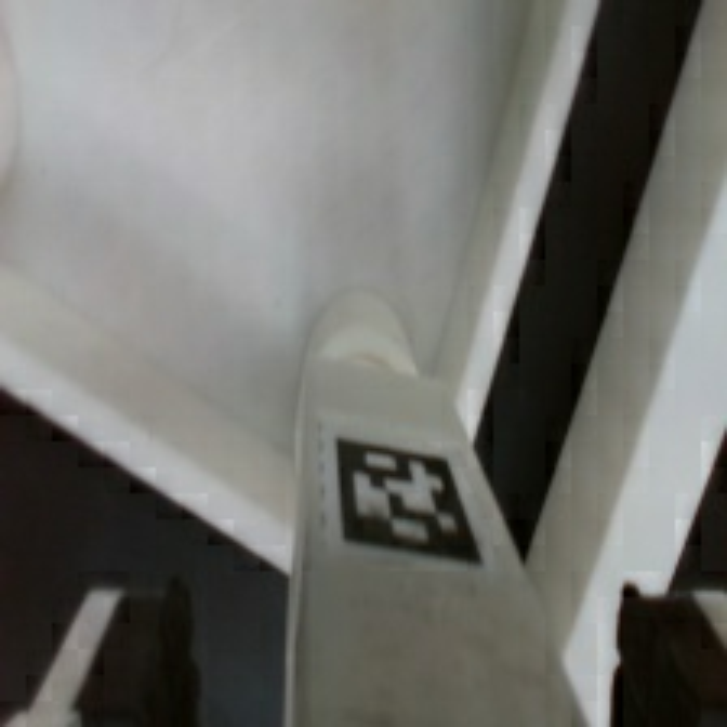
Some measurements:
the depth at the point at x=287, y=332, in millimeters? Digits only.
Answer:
144
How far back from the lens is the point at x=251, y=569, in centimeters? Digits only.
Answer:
15.9
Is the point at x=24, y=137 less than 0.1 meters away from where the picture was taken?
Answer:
No
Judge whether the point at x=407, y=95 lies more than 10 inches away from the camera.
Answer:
No
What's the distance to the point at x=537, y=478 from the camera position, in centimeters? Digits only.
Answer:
16.0
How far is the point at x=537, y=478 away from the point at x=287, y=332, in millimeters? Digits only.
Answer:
81
